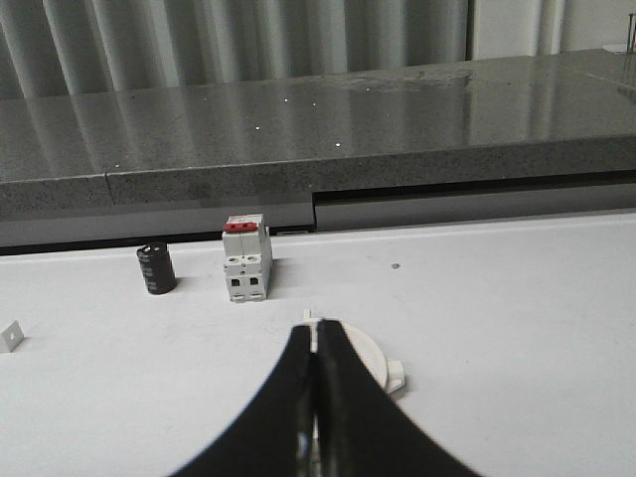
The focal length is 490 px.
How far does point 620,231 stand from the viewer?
0.526 m

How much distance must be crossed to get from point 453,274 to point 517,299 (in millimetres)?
64

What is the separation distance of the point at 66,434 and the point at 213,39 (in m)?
0.925

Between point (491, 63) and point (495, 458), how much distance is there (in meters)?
0.891

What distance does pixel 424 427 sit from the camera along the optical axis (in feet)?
1.053

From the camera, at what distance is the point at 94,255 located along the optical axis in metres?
0.592

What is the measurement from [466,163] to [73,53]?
947mm

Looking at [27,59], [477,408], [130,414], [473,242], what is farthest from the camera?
[27,59]

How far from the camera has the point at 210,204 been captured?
573 millimetres

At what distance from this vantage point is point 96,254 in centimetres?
59.4

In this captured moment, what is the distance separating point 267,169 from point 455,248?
222mm

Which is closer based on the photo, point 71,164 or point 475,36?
point 71,164

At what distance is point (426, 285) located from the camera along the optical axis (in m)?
0.469

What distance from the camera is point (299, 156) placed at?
551 millimetres

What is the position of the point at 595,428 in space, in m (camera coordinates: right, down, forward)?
(0.175, 0.126, 0.307)

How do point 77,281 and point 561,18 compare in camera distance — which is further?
point 561,18

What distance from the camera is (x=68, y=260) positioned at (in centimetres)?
58.9

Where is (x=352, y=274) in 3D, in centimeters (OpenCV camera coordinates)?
(3.8, 4.9, 49.8)

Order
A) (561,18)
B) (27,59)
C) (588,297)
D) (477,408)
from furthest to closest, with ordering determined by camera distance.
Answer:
(27,59), (561,18), (588,297), (477,408)

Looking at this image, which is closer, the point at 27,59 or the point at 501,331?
the point at 501,331

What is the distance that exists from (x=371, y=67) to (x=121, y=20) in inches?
21.76

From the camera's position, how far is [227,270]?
457mm

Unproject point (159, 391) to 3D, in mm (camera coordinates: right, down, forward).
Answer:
(-118, 125, 376)
